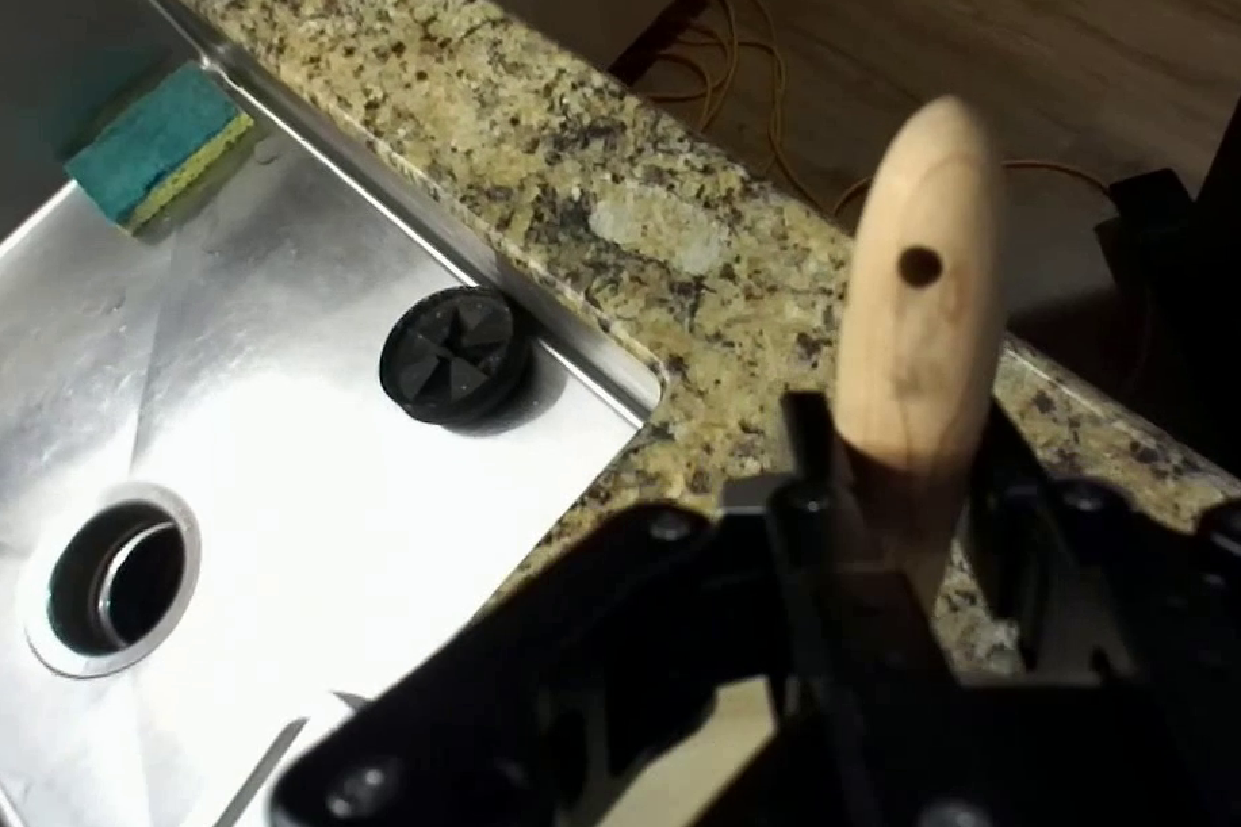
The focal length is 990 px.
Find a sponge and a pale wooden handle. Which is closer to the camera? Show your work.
Sponge: at (179, 122), depth ≈ 66.7 cm
Pale wooden handle: at (924, 316), depth ≈ 13.6 cm
Compare the depths: 13.6 < 66.7
Answer: pale wooden handle
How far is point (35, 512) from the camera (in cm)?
60.5
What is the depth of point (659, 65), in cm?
147.8
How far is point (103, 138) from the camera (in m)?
0.67
